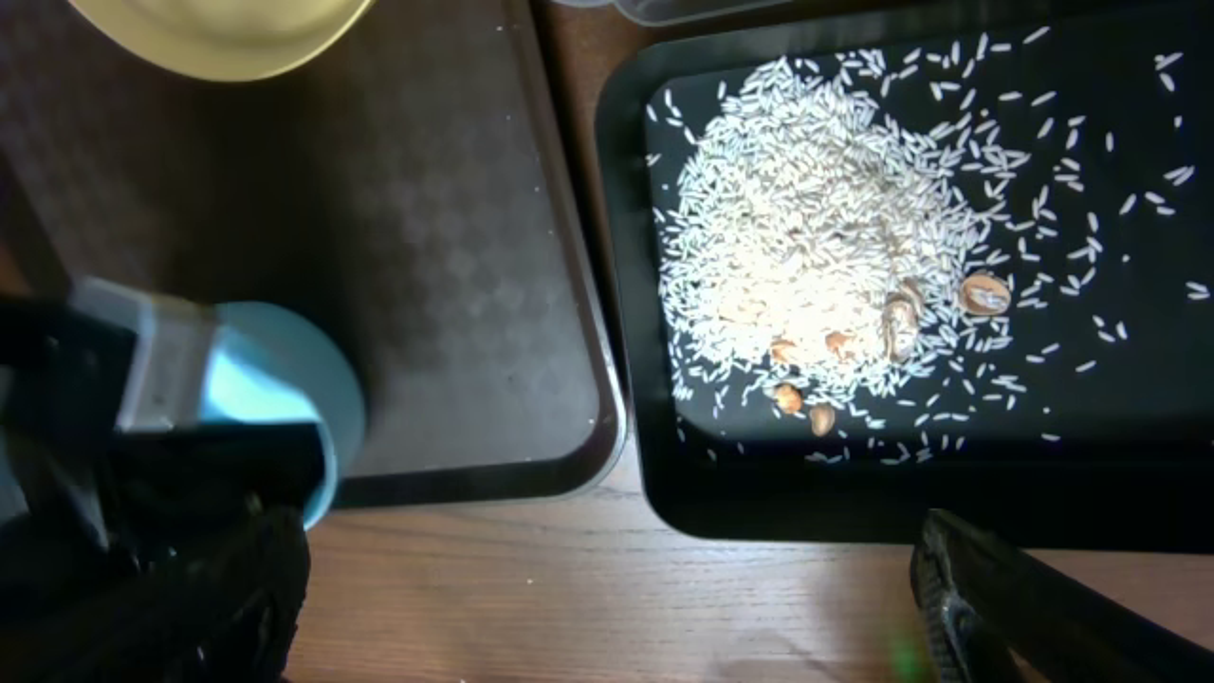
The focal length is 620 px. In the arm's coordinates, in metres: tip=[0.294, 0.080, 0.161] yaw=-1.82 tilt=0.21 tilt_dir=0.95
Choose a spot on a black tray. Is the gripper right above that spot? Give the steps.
Black tray: pixel (1103, 490)
Going straight down, the gripper lands at: (686, 282)
Error right in the picture ≈ 0.167 m
Error up in the picture ≈ -0.073 m
Picture right, in the arm's axes = (cos(yaw), sin(yaw)) = (cos(-1.82), sin(-1.82)) = (-0.247, -0.969)
Picture up, in the arm's axes = (-sin(yaw), cos(yaw)) = (0.969, -0.247)
Move = error right * picture right + error up * picture up = 0.167 * (-0.247, -0.969) + (-0.073) * (0.969, -0.247) = (-0.112, -0.144) m
New position = tip + move = (0.294, 0.080) + (-0.112, -0.144) = (0.182, -0.064) m
Distance to move = sqrt((-0.112)^2 + (-0.144)^2) = 0.182 m
Lined up (within 0.02 m)? 0.182 >= 0.02, so no
